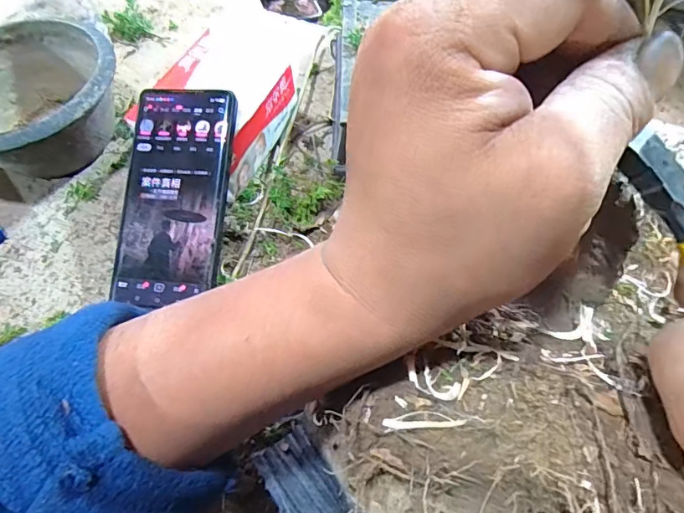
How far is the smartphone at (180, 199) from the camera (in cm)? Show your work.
Edges: (191, 90), (160, 307)
Physical span across the view ≈ 16.0 cm
Span in pixels = sqrt((191 - 160)^2 + (307 - 90)^2) = 219 px
Focal length ≈ 470 px
Distance from the camera = focal length * physical span / span in pixels = 470 * 16.0 / 219 = 34.3 cm
